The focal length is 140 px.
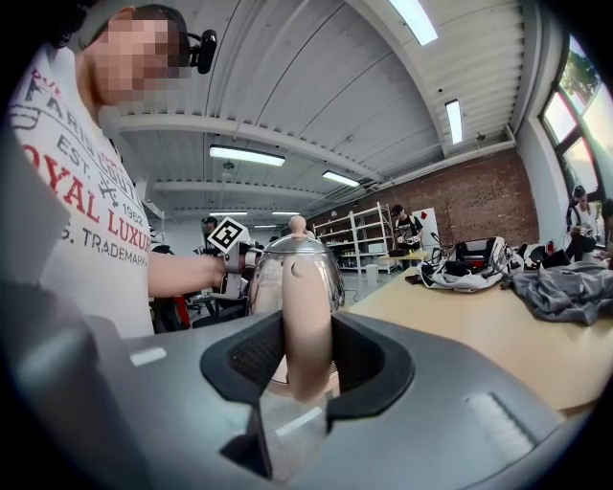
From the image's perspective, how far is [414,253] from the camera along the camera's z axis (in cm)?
176.5

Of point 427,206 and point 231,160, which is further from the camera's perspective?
point 427,206

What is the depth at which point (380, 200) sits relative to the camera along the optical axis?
3992 mm

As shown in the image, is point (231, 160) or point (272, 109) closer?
point (272, 109)

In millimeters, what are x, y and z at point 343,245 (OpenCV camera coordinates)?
(1187, 97, 4840)

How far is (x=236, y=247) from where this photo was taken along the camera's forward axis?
0.25 m

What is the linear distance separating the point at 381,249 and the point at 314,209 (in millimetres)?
2799

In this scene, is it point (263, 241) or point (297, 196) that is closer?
point (297, 196)

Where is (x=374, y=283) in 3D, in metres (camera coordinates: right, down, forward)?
(1.471, 0.925, 3.024)

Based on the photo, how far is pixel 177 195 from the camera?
302.2 cm

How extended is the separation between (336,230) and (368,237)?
3.790ft

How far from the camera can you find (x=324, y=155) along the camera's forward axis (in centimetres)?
247.7

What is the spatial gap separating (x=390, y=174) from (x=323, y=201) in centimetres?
232.4

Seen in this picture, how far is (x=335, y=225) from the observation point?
5084 mm

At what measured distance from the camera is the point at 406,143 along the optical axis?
7.366 feet

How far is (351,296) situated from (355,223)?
2.70 meters

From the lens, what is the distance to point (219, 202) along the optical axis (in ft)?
12.30

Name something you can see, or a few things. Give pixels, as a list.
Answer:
- beige handle (307, 325)
